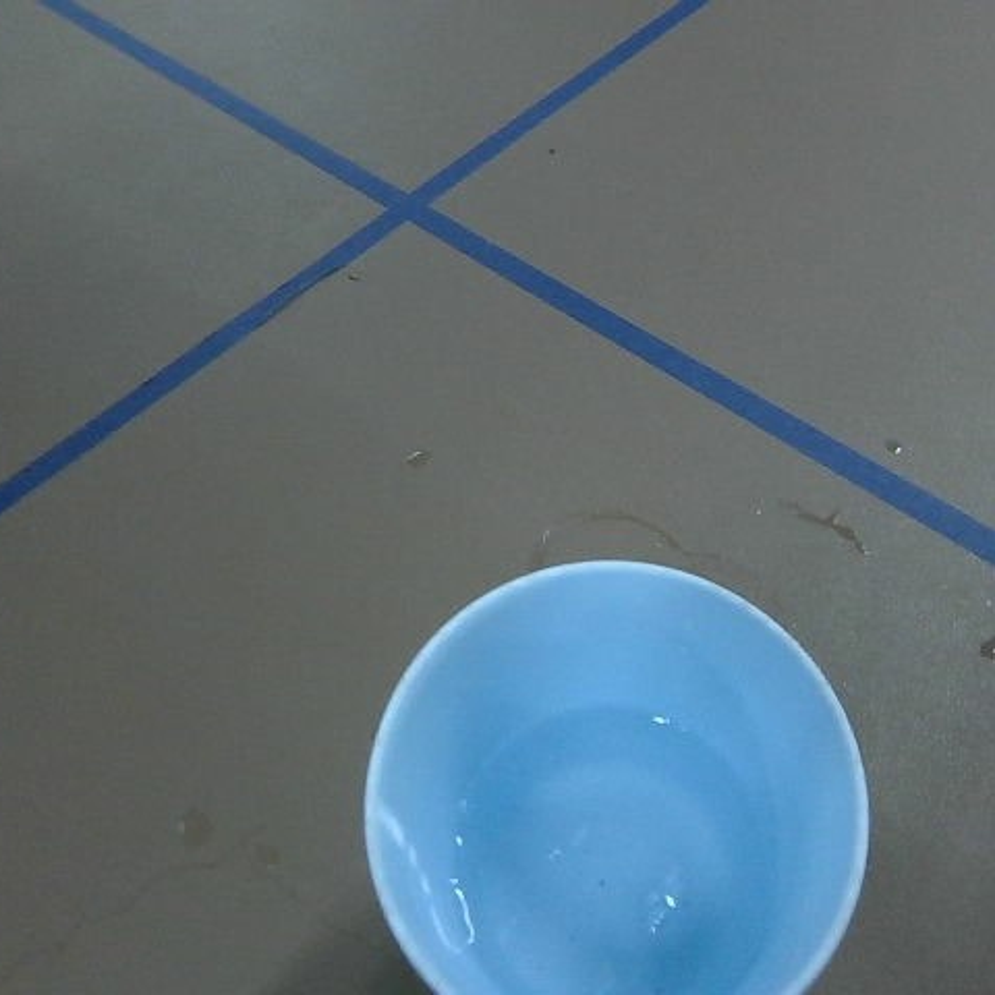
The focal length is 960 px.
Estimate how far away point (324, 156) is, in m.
0.370
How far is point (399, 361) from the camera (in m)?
0.308
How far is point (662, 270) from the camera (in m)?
0.324
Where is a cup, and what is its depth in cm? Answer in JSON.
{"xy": [618, 803], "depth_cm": 21.3}
